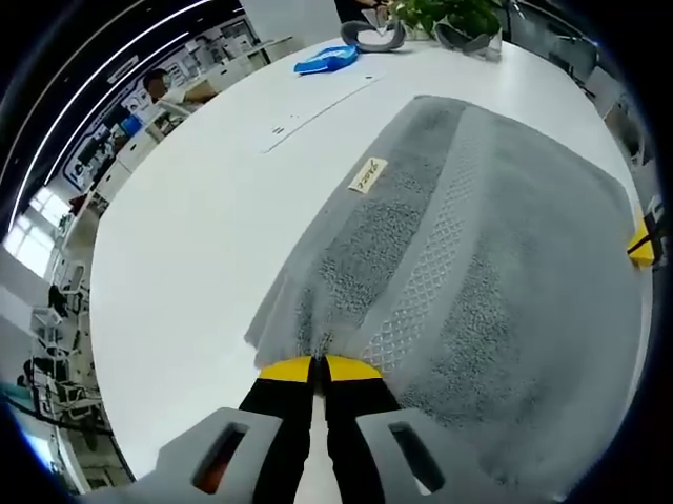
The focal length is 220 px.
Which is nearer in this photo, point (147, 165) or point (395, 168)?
point (395, 168)

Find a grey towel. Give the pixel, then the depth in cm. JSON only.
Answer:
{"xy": [463, 274], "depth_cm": 11.7}

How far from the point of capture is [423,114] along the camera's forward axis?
0.638ft

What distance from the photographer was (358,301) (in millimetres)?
126

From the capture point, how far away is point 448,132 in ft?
0.567

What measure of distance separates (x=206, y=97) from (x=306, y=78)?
157.3cm

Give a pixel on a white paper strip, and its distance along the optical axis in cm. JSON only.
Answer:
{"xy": [315, 106], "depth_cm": 27.7}

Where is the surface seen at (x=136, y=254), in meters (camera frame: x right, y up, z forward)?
(-0.297, 0.001, 0.251)

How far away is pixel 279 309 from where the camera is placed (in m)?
0.136

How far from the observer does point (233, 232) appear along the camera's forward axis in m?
0.197

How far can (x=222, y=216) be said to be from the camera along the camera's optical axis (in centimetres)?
21.3

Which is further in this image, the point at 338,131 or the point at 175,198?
the point at 175,198

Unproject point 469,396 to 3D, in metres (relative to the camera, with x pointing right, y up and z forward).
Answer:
(0.078, -0.077, 0.085)

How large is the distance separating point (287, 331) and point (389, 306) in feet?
0.201

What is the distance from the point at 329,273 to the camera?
138mm

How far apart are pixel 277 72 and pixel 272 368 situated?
0.712 metres

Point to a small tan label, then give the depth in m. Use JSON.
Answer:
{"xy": [366, 176], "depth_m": 0.171}

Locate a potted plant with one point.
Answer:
(447, 13)

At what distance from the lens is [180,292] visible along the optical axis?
0.185m

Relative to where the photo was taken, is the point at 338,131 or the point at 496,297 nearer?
the point at 496,297

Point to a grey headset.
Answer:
(374, 38)

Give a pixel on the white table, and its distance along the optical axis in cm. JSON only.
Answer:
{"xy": [190, 240], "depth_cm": 21.3}

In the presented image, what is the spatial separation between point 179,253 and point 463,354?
272 mm
